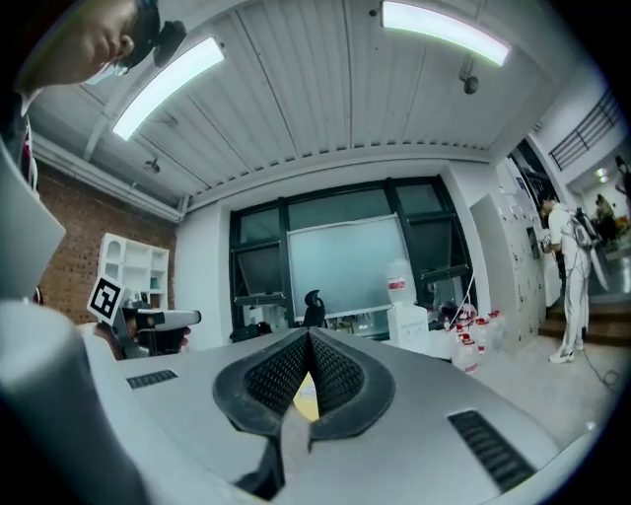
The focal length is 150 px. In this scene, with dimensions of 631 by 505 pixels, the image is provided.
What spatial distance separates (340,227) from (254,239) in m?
1.371

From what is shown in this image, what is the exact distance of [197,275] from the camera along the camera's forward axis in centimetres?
190.3

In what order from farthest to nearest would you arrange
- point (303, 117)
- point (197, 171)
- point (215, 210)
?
point (215, 210), point (197, 171), point (303, 117)

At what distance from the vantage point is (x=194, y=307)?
180.5cm

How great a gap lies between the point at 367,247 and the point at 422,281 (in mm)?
840

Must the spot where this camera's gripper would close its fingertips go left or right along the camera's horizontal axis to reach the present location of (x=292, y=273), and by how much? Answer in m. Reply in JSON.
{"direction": "left", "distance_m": 0.282}

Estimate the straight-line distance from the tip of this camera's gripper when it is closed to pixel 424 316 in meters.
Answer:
1.477

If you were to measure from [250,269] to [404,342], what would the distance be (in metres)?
2.177

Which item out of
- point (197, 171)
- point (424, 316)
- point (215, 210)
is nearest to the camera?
point (424, 316)

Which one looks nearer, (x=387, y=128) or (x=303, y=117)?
(x=303, y=117)

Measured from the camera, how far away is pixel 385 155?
5.504ft

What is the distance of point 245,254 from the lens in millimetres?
2227

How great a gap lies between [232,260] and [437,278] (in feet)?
9.539

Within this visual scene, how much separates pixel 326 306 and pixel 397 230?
1407 millimetres

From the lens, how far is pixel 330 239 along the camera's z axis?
2029 millimetres

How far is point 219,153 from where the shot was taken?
59.03 inches

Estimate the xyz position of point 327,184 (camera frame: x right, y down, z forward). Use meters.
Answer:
(0.209, -1.011, 2.058)

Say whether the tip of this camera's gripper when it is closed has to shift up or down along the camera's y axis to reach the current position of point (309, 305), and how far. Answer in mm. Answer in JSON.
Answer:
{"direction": "down", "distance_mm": 493}

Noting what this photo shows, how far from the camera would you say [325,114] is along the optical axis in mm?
1244

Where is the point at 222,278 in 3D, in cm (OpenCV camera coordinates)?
(-130.3, 34.7, 193.9)

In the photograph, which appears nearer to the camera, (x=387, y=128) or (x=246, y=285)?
(x=387, y=128)

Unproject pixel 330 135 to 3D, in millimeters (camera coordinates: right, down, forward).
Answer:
(208, -1427, 1516)

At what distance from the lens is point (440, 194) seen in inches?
73.51

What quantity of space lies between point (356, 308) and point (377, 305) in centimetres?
26.8

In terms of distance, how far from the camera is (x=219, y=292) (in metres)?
1.832

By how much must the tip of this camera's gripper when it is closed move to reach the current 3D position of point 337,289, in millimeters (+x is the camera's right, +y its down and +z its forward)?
(320, 401, 1785)

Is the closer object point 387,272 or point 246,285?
point 387,272
